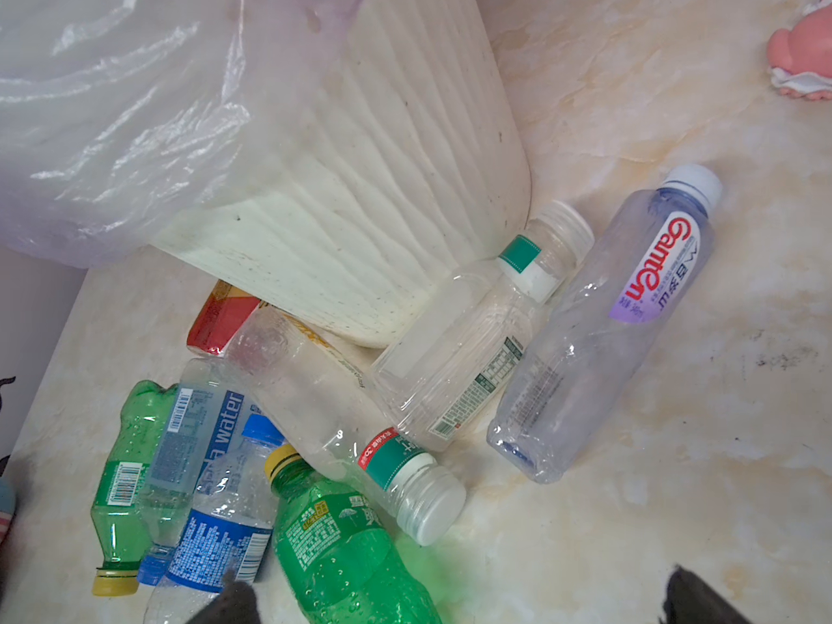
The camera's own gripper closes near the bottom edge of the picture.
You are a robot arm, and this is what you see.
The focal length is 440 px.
Is the yellow cap at pixel column 116, row 583 on the left or right of the gripper as seen in the photo?
a: right
b: left
Answer: b
How far left or right, up or down, and forward or back must the fingertips move to reach the pink toy at pixel column 823, row 54?
a: right: 20 cm; down: 12 cm; forward: 23 cm
b: left: 20 cm; up: 12 cm; forward: 23 cm
c: left: 20 cm; down: 12 cm; forward: 23 cm
d: right: 20 cm; up: 12 cm; forward: 23 cm
Answer: d
Is the green bottle at pixel column 368, row 608 beyond where the jaws end up after a 6 cm advance along their pointing direction?
a: No
b: Yes
Answer: b
From the tips of the fingers, how far is it to the blue label at pixel column 220, row 545?
a: 27 cm
b: 39 cm
Answer: a
For alignment with the green bottle at pixel column 368, row 608, how much vertical motion in the tool frame does the gripper need?
a: up: 13 cm
b: down: 13 cm
Answer: b
gripper has to go right for the green bottle at pixel column 368, row 608?
a: No
b: Yes
Answer: a
How far forward must the end effector still travel before its fingertips draw level with the yellow cap at pixel column 116, row 583?
a: 17 cm
b: 4 cm
c: 36 cm
d: 8 cm
Answer: a
